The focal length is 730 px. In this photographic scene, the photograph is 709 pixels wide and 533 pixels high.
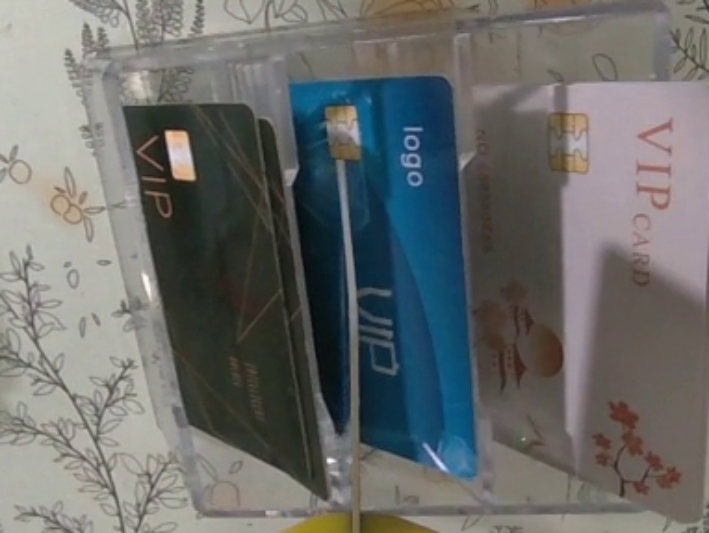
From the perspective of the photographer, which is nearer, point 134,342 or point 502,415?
point 502,415

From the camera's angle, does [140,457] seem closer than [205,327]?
No

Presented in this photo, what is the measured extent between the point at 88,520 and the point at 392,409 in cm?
11.7

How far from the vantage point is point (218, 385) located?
0.169 meters

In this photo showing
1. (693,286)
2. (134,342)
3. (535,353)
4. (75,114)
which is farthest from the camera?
(134,342)

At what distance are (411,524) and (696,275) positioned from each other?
7.3 cm

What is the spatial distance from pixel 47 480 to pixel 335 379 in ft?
0.366

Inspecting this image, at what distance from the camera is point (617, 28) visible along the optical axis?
18.2 cm

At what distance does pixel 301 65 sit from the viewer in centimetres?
14.2

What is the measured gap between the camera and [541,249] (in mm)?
149

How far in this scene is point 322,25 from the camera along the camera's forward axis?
0.580ft

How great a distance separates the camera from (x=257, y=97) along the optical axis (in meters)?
0.137

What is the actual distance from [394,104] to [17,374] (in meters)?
0.136

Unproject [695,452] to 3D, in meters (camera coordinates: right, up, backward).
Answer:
(0.065, -0.035, -0.137)

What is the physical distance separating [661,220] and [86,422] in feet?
0.535

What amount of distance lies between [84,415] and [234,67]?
0.120 meters

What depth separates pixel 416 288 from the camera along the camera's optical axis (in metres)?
0.146

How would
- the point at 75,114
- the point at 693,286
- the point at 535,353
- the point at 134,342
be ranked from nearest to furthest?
1. the point at 693,286
2. the point at 535,353
3. the point at 75,114
4. the point at 134,342

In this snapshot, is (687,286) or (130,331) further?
(130,331)

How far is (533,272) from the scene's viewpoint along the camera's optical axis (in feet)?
0.498

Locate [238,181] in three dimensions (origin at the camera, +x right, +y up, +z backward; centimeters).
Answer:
(-2.3, 1.7, -14.3)

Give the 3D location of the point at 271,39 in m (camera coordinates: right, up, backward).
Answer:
(-0.019, 0.052, -0.167)

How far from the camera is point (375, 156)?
141 millimetres
